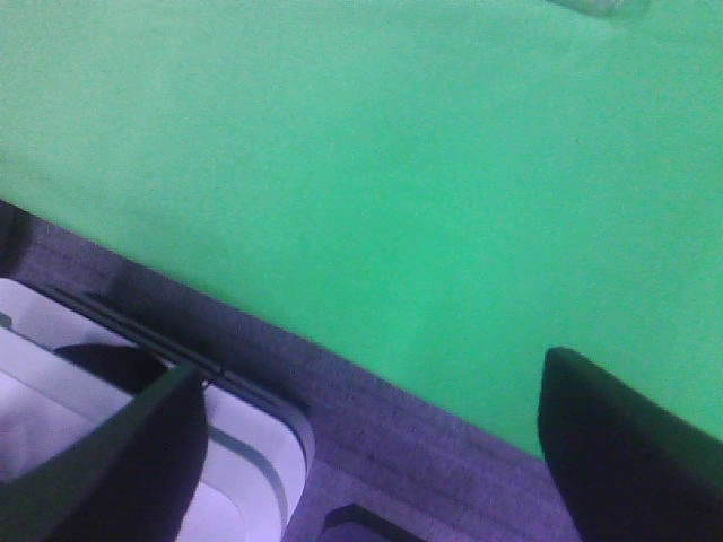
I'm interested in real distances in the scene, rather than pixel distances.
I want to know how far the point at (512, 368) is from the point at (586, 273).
0.066 m
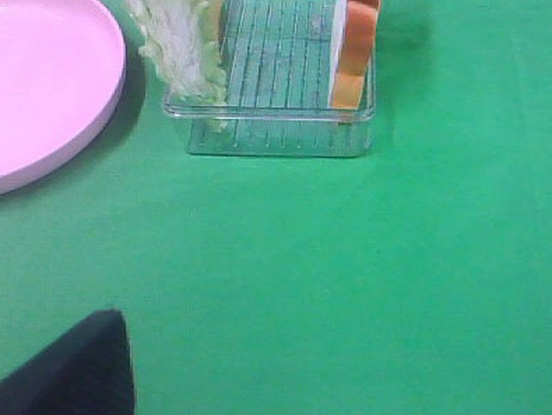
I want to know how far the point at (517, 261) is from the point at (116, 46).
0.312 m
